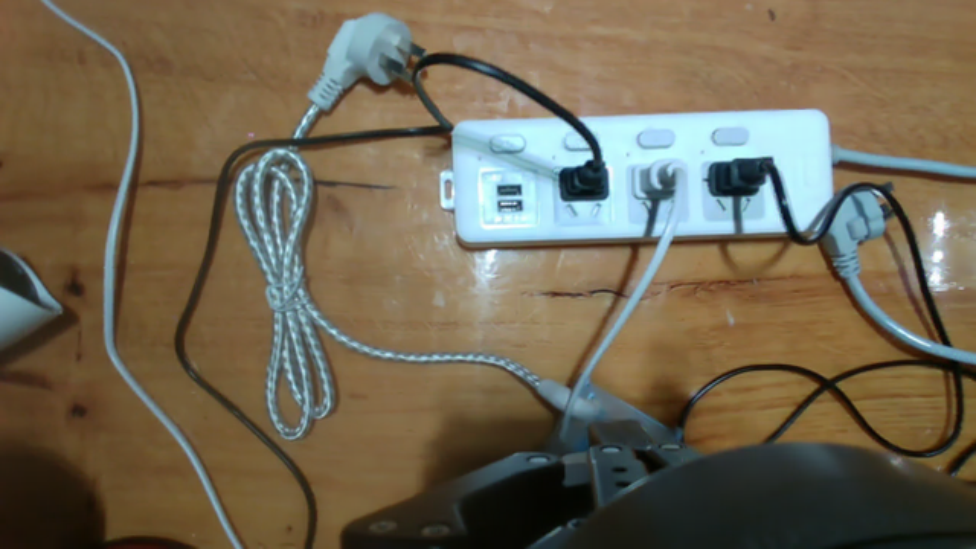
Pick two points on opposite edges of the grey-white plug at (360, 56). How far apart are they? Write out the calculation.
Physical size ~ 5.5 cm
Edge pixels: (323, 71), (411, 38)
Size in the image = sqrt((411 - 323)**2 + (71 - 38)**2) = 94 px
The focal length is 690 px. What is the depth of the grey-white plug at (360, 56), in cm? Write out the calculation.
Distance = focal length * physical size / size in the image = 690 * 5.5 / 94 = 40.4 cm
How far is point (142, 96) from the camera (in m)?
0.416
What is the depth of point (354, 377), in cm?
41.1
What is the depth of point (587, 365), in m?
0.414
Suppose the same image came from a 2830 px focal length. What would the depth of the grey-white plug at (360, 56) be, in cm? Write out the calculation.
Distance = focal length * physical size / size in the image = 2830 * 5.5 / 94 = 165.6 cm
